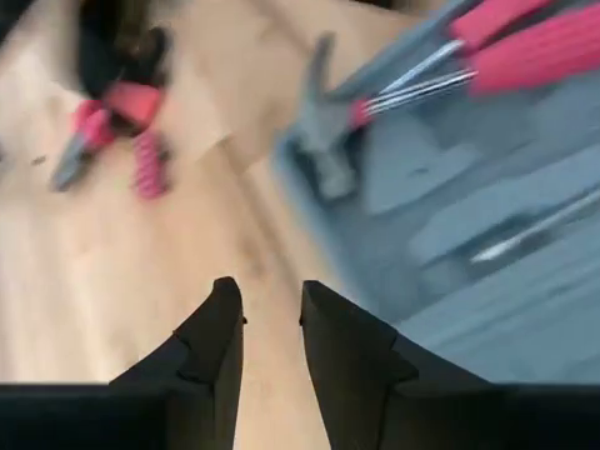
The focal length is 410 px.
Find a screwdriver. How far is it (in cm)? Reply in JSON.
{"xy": [476, 26], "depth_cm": 18.4}
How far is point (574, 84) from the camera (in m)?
0.171
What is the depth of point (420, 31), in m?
0.203
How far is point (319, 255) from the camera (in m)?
0.224
